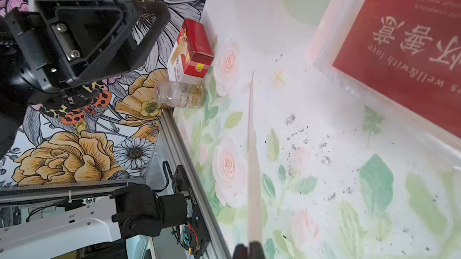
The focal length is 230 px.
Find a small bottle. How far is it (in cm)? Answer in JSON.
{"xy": [173, 93], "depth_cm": 45.8}
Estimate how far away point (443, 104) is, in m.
0.167
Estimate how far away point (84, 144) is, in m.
0.655
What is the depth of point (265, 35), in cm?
35.5
